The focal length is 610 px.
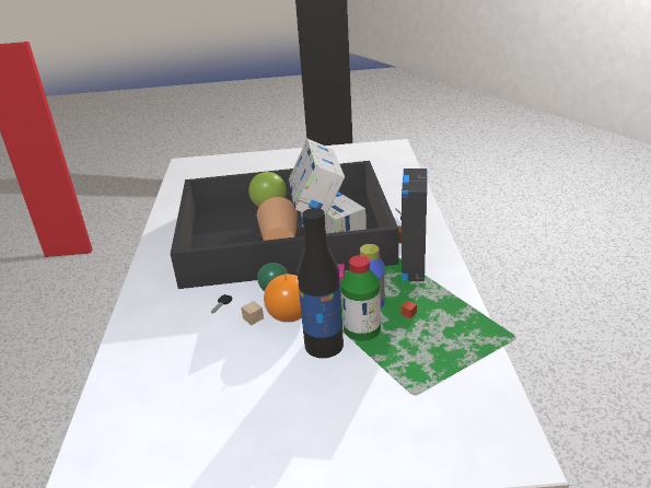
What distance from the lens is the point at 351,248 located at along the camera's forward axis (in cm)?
108.8

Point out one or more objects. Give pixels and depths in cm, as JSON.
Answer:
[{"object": "box", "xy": [414, 224], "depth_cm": 101.0}, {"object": "block", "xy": [252, 313], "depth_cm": 98.2}, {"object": "cup", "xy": [277, 219], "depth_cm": 113.3}]

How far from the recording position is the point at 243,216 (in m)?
1.303

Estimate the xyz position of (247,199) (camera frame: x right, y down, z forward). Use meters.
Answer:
(-0.170, -0.097, 1.336)

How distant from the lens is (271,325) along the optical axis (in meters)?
0.990

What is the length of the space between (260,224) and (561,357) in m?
1.515

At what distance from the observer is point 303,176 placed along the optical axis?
1149mm

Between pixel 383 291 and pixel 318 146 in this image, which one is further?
pixel 318 146

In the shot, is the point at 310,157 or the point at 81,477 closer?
the point at 81,477

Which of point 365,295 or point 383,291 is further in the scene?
point 383,291

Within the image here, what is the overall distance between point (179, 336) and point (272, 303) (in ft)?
0.534

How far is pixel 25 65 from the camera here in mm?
2552

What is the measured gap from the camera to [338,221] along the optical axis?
3.688 ft

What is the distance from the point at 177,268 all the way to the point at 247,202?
314 mm

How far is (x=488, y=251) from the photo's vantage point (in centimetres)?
285.1

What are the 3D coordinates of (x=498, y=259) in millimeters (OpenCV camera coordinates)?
(781, 72, 2785)

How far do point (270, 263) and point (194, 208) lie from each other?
1.134ft

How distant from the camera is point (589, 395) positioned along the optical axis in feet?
6.787
